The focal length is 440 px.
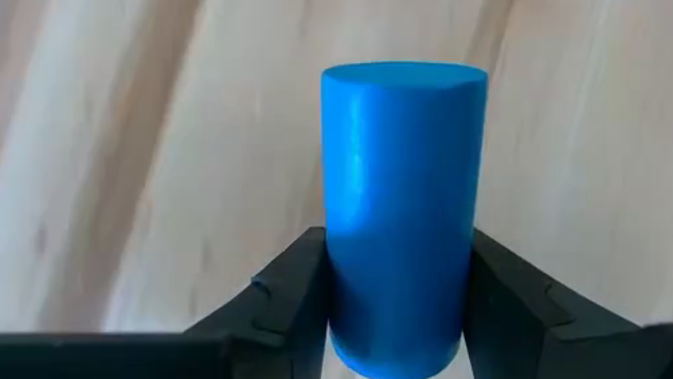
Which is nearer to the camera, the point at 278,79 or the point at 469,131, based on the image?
the point at 469,131

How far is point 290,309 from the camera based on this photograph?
66 millimetres

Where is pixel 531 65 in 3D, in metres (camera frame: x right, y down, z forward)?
(0.067, -0.043, 0.146)

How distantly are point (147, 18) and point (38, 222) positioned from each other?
7.3cm

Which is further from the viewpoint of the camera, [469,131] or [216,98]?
[216,98]

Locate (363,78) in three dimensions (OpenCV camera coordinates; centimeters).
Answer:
(0.5, -1.9, 7.6)

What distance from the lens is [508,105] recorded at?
146 millimetres

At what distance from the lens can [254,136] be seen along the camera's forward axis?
142 millimetres

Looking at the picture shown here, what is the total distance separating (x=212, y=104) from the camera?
14.1cm

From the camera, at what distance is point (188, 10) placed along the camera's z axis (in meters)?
0.140

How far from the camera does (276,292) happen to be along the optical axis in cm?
7.2

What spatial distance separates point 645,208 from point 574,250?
0.030 meters

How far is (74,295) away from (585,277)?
0.560ft

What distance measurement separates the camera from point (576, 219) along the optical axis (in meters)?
0.149

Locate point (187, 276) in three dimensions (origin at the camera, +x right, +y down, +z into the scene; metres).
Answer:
(-0.048, 0.028, 0.143)

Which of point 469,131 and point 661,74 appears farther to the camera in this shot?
point 661,74

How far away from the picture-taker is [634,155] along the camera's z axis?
0.149 meters

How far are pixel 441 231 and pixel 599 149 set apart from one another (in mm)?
103

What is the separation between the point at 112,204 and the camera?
0.462 ft

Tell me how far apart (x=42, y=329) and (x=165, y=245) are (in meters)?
0.047

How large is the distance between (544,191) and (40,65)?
17.0cm
